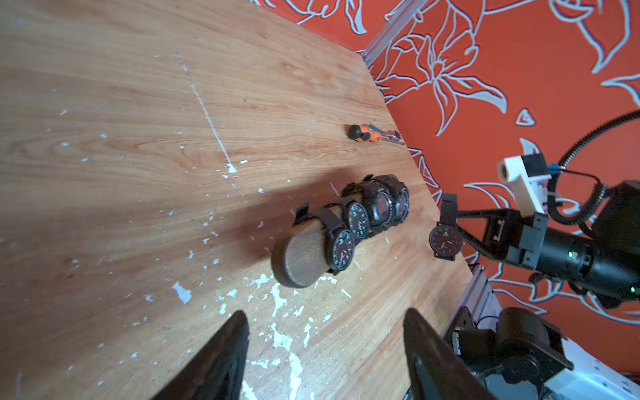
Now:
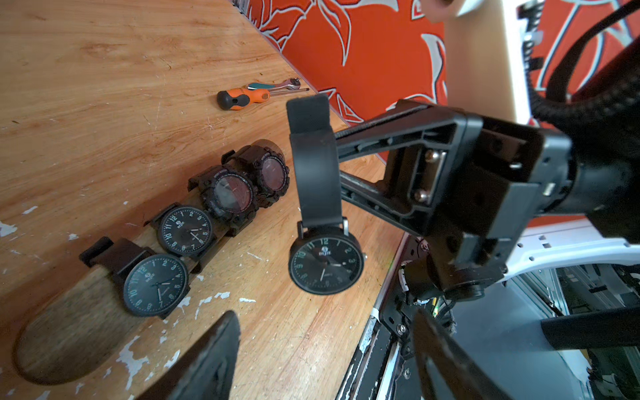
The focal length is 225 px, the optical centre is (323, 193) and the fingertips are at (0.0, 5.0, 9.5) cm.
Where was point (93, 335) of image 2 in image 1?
[310, 264]
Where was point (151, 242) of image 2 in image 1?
[341, 219]
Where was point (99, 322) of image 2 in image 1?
[313, 257]
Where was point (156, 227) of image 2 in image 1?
[344, 210]
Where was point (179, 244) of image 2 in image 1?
[352, 228]
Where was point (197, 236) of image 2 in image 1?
[360, 227]
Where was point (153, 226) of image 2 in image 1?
[342, 208]
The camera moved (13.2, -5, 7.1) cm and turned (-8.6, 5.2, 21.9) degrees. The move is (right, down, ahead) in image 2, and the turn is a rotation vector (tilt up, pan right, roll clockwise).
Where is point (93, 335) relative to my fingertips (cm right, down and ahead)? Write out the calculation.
Match in image 1: (310, 264)
Lens distortion: small
Without the rotation = (310, 264) rotated by (8.6, -5.2, -21.9) degrees = (311, 233)
Disparity in x = 311 - 93 = 218 px
Pixels from centre = 311 - 323 = -12 px
Depth = (focal length * move right - pixels from centre * move ahead) / disparity = (225 * 13.2 - (-12) * 7.1) / 218 = (2970 - (-85.2)) / 218 = 3055.2 / 218 = 14.0 cm
Right of the camera ≈ -14.4 cm
Down from the camera ≈ 8.3 cm
From the fingertips = (right, down, depth) - fingertips = (-14.4, 8.3, 14.0) - (0.0, 5.0, 9.5) = (-14.4, 3.3, 4.5) cm
Between the fingers? no
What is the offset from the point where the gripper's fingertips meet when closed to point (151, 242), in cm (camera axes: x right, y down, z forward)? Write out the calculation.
Match in image 1: (341, 219)
Lens distortion: small
Without the rotation = (341, 219) rotated by (8.6, -5.2, -21.9) degrees = (323, 181)
Disparity in x = 323 - 151 = 172 px
Pixels from centre = 323 - 323 = 0 px
Depth = (focal length * move right - pixels from centre * move ahead) / disparity = (225 * 13.2 - 0 * 7.1) / 172 = (2970 - 0) / 172 = 2970 / 172 = 17.3 cm
Right of the camera ≈ -13.4 cm
Down from the camera ≈ 3.6 cm
From the fingertips = (right, down, depth) - fingertips = (-13.4, 3.6, 17.3) - (0.0, 5.0, 9.5) = (-13.4, -1.4, 7.8) cm
Between the fingers? no
